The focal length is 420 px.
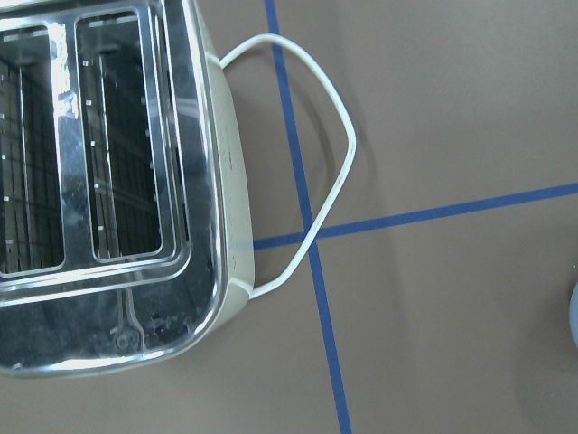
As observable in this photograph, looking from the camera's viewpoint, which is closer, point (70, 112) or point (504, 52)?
point (70, 112)

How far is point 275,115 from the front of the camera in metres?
0.410

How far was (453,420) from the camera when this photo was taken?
379 mm

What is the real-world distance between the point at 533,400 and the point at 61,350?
0.389m

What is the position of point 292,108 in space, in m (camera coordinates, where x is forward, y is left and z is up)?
(0.410, -0.003, 0.108)

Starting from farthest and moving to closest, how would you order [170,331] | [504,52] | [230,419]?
[504,52] > [230,419] > [170,331]

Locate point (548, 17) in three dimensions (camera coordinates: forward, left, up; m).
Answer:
(0.413, -0.257, 0.199)

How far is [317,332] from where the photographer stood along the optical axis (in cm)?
38.9

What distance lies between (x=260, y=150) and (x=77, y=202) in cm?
20.9

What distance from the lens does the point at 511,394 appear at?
0.380 meters

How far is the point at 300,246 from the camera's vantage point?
396mm

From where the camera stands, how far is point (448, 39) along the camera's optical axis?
41.3cm

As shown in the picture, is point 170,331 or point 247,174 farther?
point 247,174

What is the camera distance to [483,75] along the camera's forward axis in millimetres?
409

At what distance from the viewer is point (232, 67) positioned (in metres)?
0.416

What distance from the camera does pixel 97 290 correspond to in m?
0.216

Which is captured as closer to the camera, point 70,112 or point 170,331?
point 170,331

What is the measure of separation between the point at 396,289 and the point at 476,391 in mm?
116

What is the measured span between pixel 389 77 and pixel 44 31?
0.294 meters

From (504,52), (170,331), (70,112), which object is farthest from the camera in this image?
(504,52)

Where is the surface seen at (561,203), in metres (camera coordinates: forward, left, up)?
(0.395, -0.258, 0.014)

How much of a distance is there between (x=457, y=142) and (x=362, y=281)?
0.532ft

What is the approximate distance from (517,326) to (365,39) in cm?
31.0
